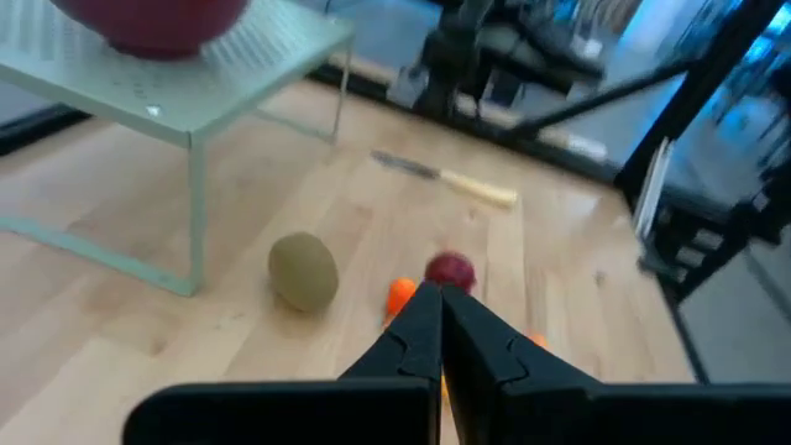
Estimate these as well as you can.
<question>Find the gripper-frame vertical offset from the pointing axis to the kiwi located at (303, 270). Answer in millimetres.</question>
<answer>Move 88 mm down.</answer>
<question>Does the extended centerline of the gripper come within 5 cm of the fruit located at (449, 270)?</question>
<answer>no</answer>
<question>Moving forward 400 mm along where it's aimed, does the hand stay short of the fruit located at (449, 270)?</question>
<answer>no</answer>
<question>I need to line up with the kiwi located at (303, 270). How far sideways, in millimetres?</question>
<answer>Probably 88 mm to the left.</answer>
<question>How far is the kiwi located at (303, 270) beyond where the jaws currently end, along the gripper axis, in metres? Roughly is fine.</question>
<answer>0.20 m in the pointing direction.</answer>
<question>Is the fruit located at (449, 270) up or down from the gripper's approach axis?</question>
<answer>You'd move down.</answer>
